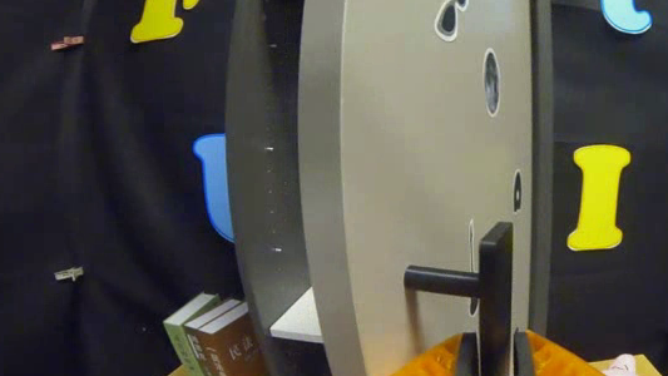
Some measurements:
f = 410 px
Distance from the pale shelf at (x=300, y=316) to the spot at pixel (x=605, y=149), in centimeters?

~83.8 cm.

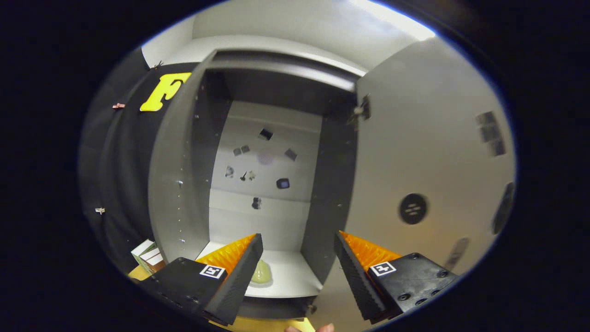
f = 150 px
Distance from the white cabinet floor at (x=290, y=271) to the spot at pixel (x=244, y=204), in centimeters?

~29.6 cm.

